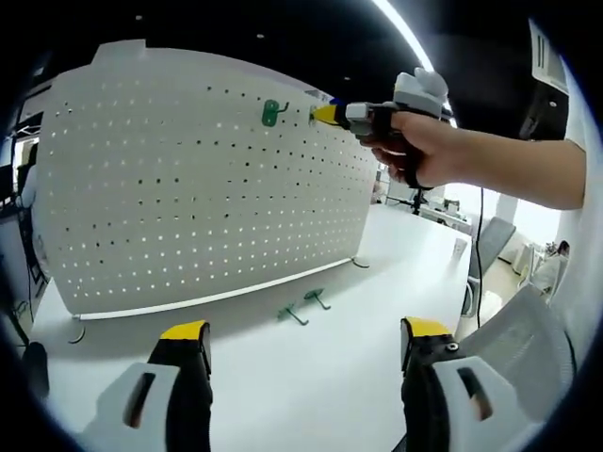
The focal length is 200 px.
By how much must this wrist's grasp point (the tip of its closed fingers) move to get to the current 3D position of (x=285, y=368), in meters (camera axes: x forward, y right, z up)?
(0.090, -0.022, -0.130)

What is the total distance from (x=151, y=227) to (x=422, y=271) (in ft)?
2.300

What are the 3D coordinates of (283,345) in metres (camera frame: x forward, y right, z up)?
(0.254, -0.031, -0.167)

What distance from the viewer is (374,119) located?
207 millimetres

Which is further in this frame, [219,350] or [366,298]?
[366,298]

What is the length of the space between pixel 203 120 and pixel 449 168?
0.296m

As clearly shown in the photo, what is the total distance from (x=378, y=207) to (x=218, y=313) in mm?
1725

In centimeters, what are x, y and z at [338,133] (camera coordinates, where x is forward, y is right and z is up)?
(37.2, 7.1, 19.9)

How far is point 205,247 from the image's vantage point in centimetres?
27.7

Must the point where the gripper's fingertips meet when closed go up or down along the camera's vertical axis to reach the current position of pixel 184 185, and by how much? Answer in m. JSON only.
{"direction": "up", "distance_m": 0.109}

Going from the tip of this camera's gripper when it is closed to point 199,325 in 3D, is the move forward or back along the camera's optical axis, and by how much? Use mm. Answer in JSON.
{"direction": "back", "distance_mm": 33}

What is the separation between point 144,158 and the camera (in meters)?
0.176

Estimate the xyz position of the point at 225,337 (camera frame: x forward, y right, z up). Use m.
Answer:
(0.243, -0.114, -0.156)

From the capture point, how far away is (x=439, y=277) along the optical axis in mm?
529

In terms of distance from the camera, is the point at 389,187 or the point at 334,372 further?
the point at 389,187

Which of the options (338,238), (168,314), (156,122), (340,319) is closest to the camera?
(156,122)

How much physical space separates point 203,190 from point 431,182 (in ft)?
0.951

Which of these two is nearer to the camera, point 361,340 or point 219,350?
point 219,350

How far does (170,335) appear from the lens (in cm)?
7.4

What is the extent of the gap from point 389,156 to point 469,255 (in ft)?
3.258

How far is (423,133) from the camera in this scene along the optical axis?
0.535 feet

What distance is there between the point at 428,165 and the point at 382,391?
287 mm

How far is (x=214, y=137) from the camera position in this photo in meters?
0.228

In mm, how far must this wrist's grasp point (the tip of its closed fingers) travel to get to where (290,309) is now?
229

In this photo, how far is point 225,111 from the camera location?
22.3cm

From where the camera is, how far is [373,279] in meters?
0.482

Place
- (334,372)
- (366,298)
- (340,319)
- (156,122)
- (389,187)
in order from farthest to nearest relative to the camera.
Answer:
(389,187) → (366,298) → (340,319) → (334,372) → (156,122)
